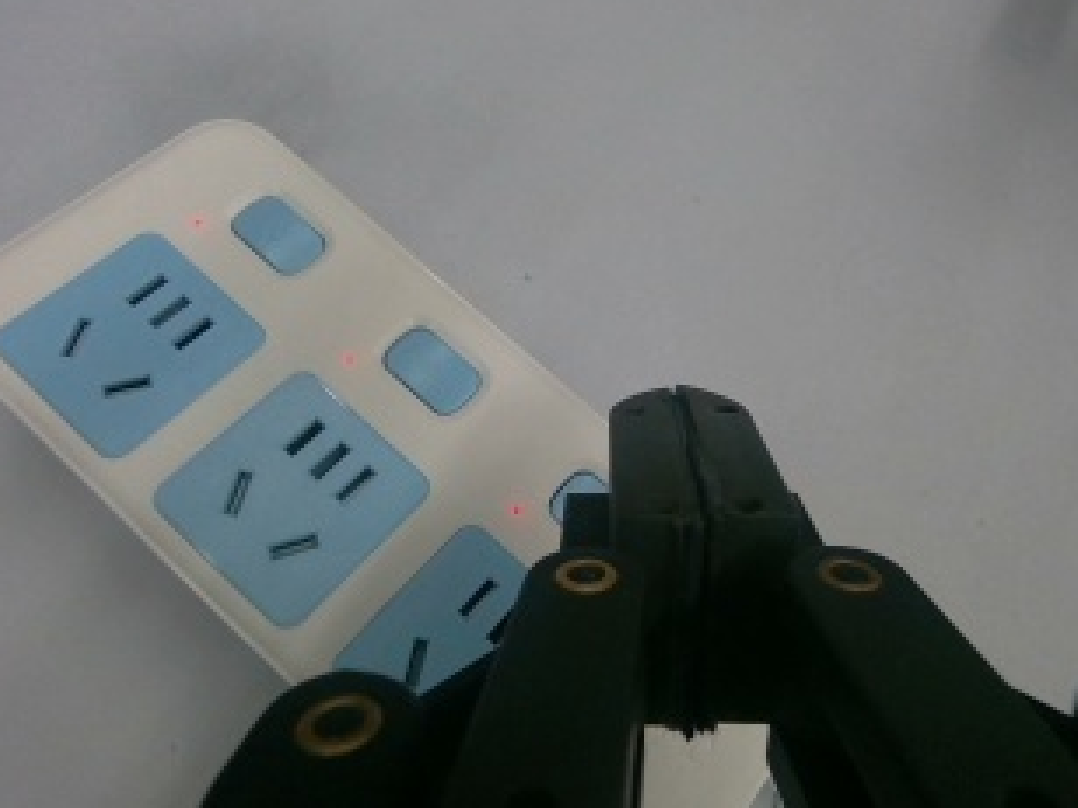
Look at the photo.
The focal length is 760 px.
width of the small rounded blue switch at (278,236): 0.011 meters
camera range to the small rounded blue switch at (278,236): 0.149 meters
